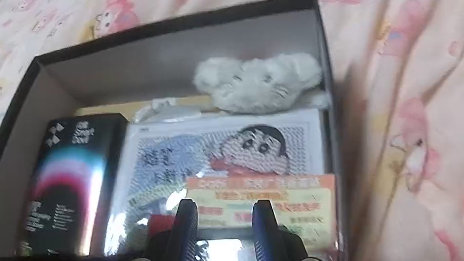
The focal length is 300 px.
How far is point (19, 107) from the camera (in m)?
0.258
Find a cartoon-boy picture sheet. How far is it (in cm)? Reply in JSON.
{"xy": [226, 147], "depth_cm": 22.6}
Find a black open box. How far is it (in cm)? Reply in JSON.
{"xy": [177, 25], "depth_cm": 23.2}
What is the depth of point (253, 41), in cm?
23.6
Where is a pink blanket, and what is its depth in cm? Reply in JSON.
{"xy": [446, 39], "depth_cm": 23.1}
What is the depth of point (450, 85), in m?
0.212
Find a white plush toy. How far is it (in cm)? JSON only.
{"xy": [260, 81], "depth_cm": 22.4}
